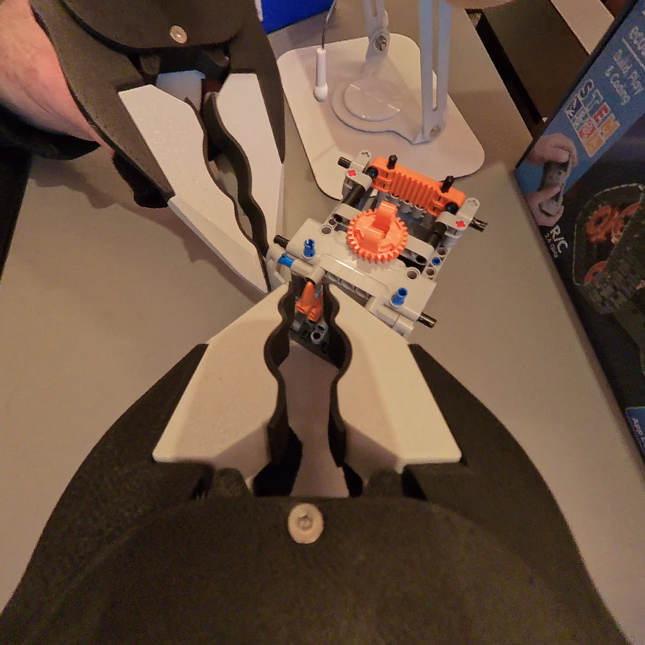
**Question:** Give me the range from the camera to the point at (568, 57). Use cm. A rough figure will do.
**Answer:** 36

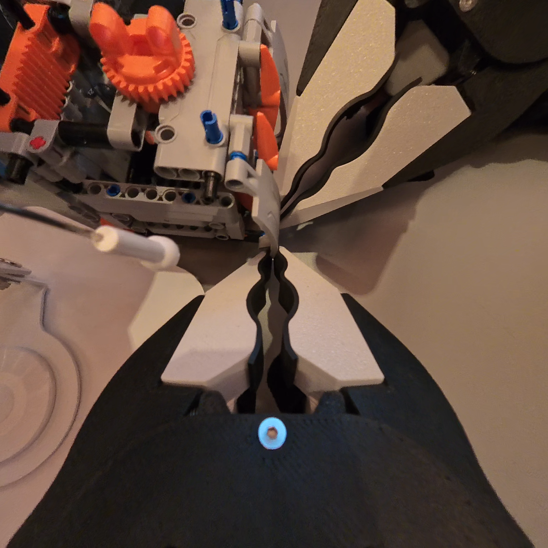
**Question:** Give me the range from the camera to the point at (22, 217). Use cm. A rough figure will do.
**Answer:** 16

